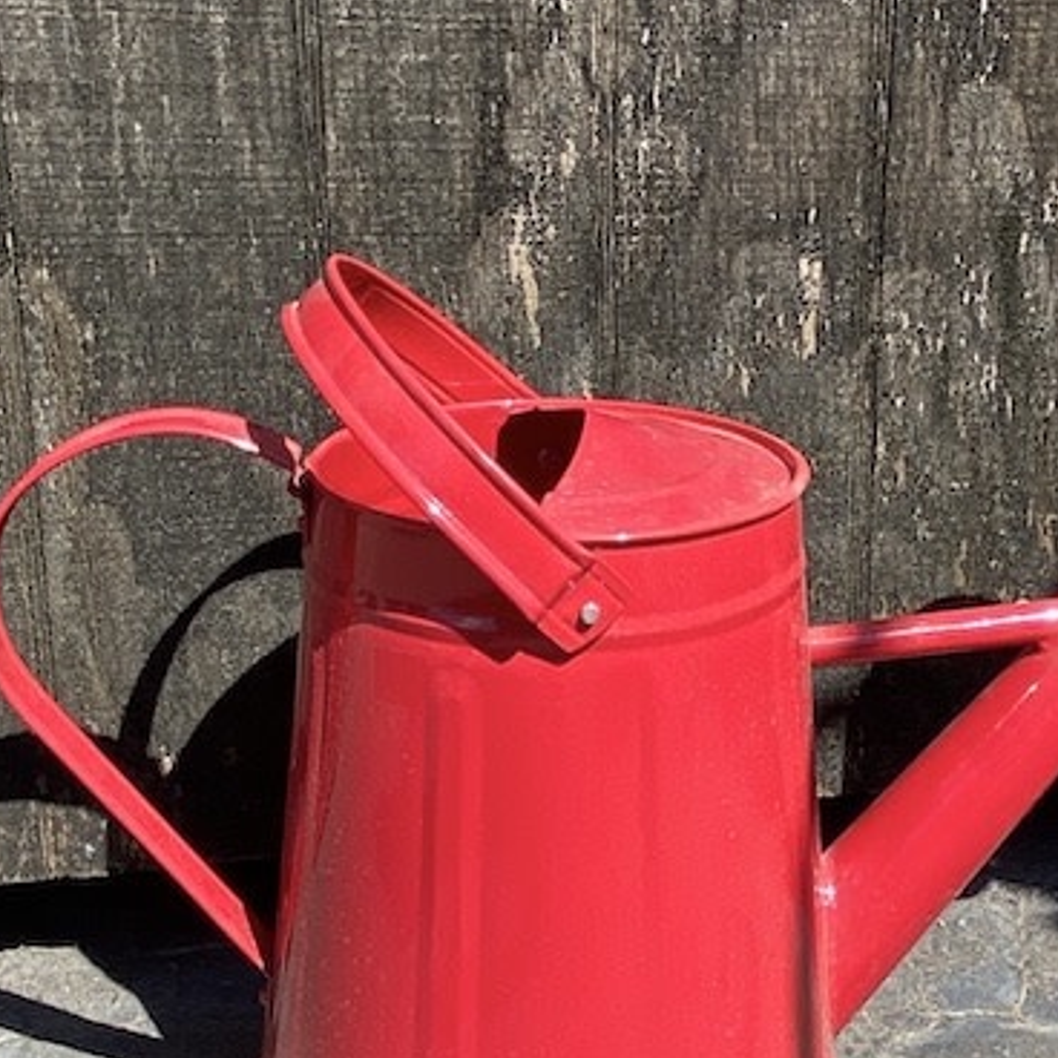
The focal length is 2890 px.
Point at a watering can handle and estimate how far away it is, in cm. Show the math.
Position in the image: (56, 711)
Edge pixels: (96, 424), (245, 958)
Span in pixels = √((245 − 96)² + (958 − 424)²) = 554 px
Actual span ≈ 17.0 cm
Depth = focal length × actual span ÷ span in pixels = 2890 × 17.0 ÷ 554 = 88.7 cm
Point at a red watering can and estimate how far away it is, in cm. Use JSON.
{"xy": [651, 786], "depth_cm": 83.6}
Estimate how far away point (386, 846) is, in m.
0.844
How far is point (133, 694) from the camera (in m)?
1.036
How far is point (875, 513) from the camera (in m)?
1.061
